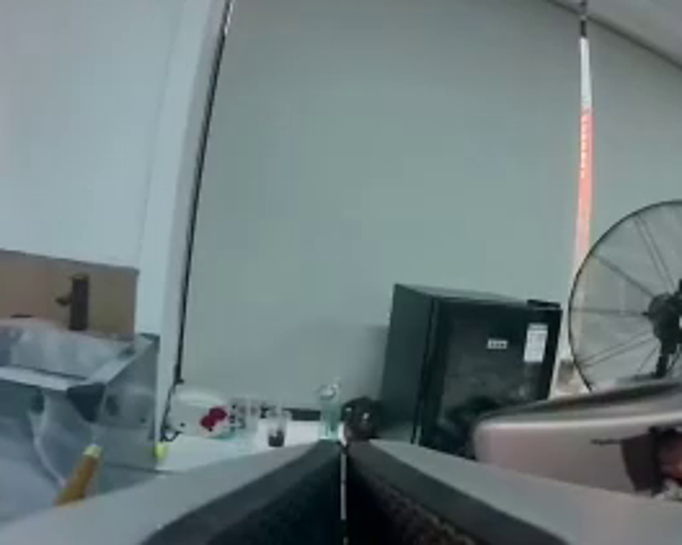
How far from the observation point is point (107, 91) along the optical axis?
1138mm

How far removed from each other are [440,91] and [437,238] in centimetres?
64.5

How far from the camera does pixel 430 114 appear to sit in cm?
155.7

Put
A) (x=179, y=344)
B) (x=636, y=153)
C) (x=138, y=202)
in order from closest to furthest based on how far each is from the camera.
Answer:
1. (x=138, y=202)
2. (x=179, y=344)
3. (x=636, y=153)

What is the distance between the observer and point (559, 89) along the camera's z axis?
1678mm

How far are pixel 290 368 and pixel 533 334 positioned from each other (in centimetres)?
91.9

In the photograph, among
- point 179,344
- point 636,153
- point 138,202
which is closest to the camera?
point 138,202

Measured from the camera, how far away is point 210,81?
4.465 feet

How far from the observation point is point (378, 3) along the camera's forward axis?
1482 mm

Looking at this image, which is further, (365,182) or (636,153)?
(636,153)

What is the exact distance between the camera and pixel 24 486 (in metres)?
0.672

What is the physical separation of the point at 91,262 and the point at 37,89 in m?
0.661

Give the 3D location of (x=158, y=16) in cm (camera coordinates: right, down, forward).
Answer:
(-65.0, -90.3, 114.9)

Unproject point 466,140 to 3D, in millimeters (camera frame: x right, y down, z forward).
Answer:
(547, -572, 1595)

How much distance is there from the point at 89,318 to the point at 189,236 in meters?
0.474

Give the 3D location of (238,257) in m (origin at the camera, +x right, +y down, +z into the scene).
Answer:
(-0.390, -0.058, 1.462)

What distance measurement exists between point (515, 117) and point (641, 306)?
99.0 centimetres

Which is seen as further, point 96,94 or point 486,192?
point 486,192

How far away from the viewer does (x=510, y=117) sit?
5.349 ft

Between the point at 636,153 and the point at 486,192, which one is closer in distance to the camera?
the point at 486,192

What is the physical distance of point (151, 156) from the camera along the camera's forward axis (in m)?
1.184

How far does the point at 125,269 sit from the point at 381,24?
4.639 feet

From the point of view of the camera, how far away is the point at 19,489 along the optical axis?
0.669 meters
